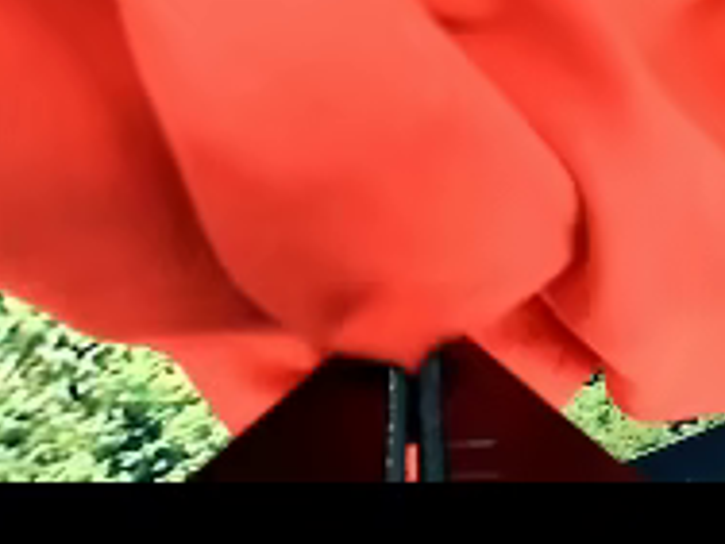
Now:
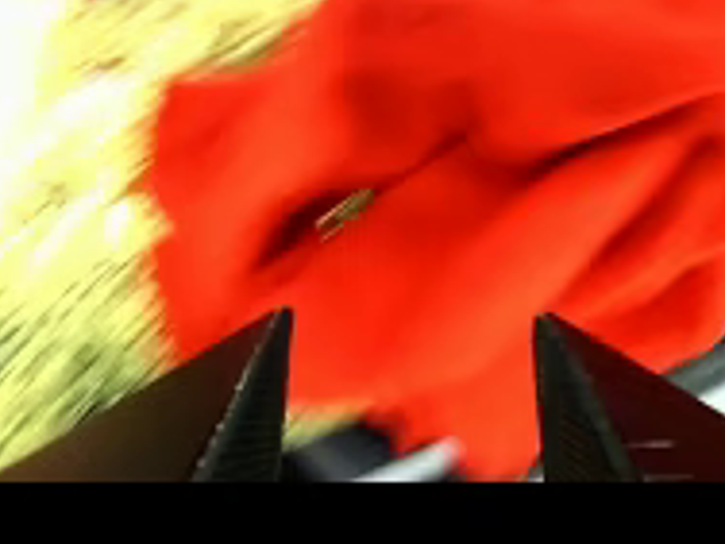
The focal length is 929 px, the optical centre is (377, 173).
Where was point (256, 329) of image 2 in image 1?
on the gripper
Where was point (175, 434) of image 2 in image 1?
on the gripper
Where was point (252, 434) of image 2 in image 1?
on the gripper
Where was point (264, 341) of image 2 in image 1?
on the gripper
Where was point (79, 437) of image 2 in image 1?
on the gripper
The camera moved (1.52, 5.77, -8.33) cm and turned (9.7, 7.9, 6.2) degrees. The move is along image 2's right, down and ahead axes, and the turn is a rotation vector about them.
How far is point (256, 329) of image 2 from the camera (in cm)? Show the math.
Match in image 1: it moves with the camera, so can't triangulate
Depth ≈ 14.4 cm
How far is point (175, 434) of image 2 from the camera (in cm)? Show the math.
Match in image 1: it moves with the camera, so can't triangulate
Depth ≈ 10.8 cm
